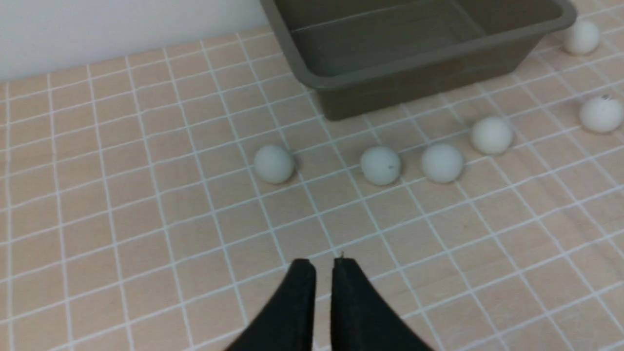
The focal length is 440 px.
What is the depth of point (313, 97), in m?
0.508
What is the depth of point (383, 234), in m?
0.410
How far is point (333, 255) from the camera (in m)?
0.400
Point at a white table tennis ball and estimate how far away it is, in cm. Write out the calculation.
Position in the image: (380, 161)
Opposite edges: (360, 165), (400, 165)
Apparent size = 400 − 360 = 40 px
Real size ≈ 3.7 cm
Depth = focal length × real size / apparent size = 440 × 3.7 / 40 = 40.7 cm
